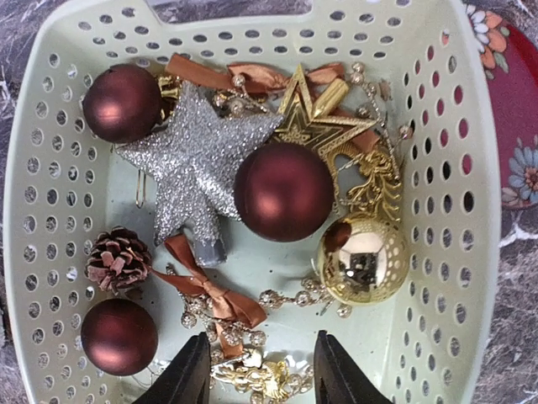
For this image, determine the depth of the star at pixel 193,159.
The depth is 6.1 inches.
4 inches wide hole, the dark red bauble at pixel 284,191 pass or not
True or false?
true
Measure the straight-line distance from the gold ball at pixel 363,252 to the star at pixel 193,159.
Roughly 4.0 inches.
